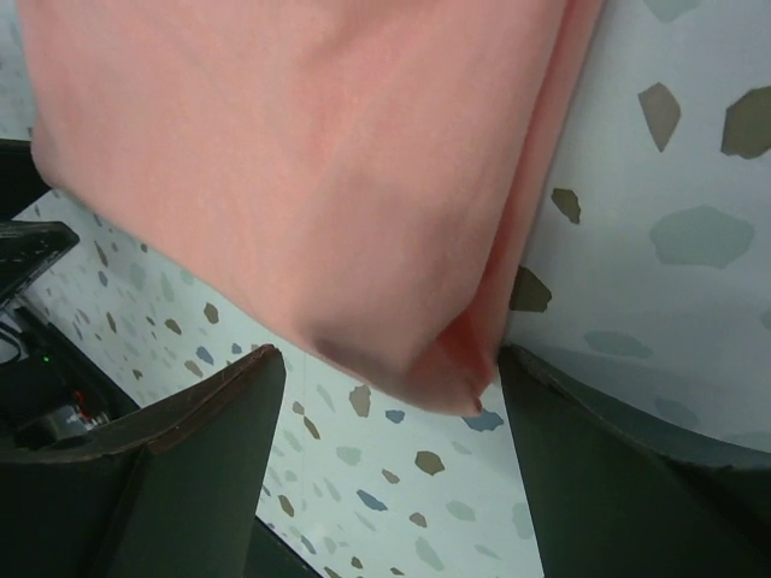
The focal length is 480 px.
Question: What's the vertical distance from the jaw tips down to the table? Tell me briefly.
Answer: To bring its tips level with the table, the hand must descend 23 mm.

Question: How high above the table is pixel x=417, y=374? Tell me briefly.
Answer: Pixel x=417, y=374 is 30 mm above the table.

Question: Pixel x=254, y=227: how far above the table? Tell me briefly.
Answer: Pixel x=254, y=227 is 17 mm above the table.

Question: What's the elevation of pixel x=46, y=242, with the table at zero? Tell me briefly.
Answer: Measured up from the table, pixel x=46, y=242 is at 51 mm.

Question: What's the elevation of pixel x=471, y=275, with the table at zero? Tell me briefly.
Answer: Pixel x=471, y=275 is 23 mm above the table.

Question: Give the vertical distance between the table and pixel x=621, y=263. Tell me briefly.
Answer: Measured up from the table, pixel x=621, y=263 is at 0 mm.

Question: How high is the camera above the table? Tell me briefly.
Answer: The camera is 119 mm above the table.

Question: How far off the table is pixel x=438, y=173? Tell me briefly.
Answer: Relative to the table, the height of pixel x=438, y=173 is 23 mm.

